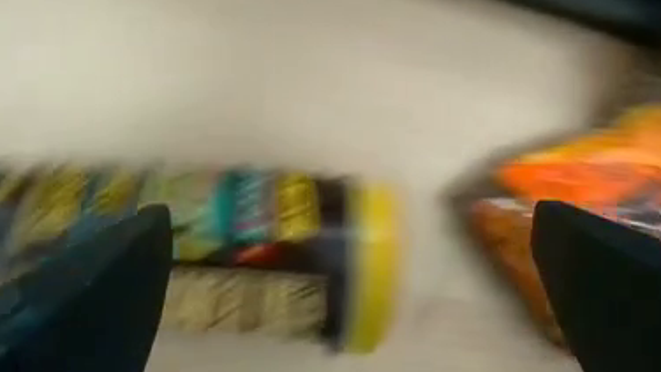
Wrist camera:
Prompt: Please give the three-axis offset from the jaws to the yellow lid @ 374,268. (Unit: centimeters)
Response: 1.3 cm right, 3.6 cm down and 4.0 cm forward to reach the yellow lid @ 374,268.

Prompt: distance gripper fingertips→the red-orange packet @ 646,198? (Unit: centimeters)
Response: 11.5 cm from the fingertips.

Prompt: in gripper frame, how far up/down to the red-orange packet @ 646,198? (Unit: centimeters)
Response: In the gripper's frame, the vertical correction needed to align with the red-orange packet @ 646,198 is 2.3 cm down.

